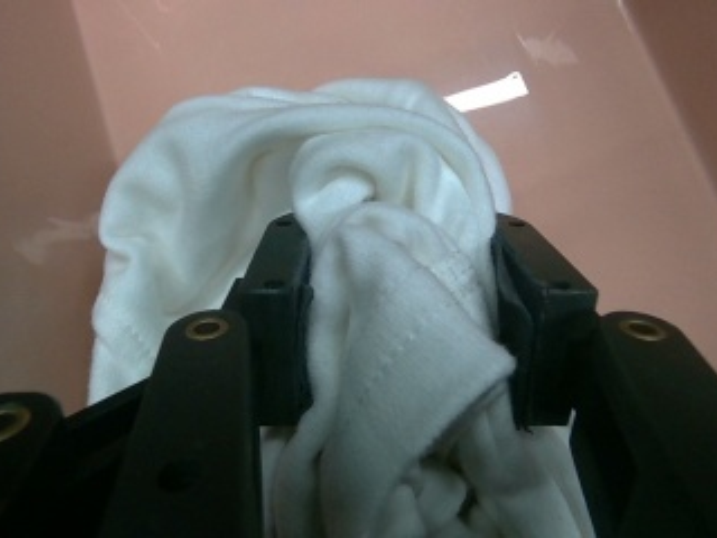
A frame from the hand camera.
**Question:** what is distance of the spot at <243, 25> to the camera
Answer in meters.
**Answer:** Estimated at 0.161 m.

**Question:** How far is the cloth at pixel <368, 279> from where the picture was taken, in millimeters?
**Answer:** Roughly 84 mm.

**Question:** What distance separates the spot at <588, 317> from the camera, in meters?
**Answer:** 0.079 m from the camera.

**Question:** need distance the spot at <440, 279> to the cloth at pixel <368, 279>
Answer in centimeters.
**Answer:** roughly 1.5 cm

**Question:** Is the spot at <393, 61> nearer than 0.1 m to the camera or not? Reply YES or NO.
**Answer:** NO

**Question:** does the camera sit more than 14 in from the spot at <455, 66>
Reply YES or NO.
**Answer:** NO

